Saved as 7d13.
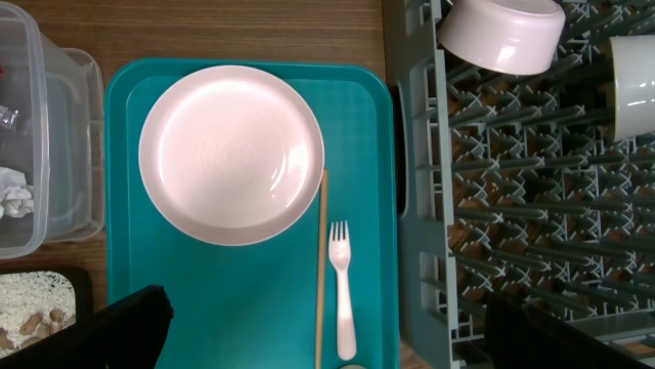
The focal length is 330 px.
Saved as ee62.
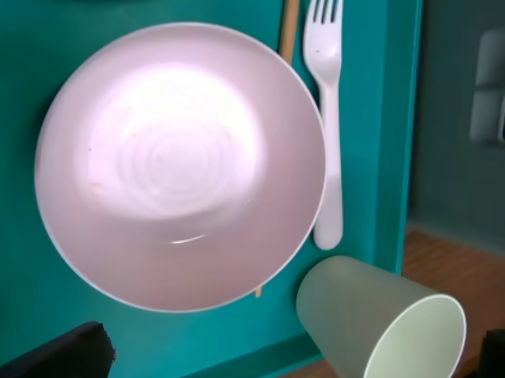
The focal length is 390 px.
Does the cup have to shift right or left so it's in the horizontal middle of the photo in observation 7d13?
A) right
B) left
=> B) left
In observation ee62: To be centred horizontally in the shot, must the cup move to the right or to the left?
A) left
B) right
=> A) left
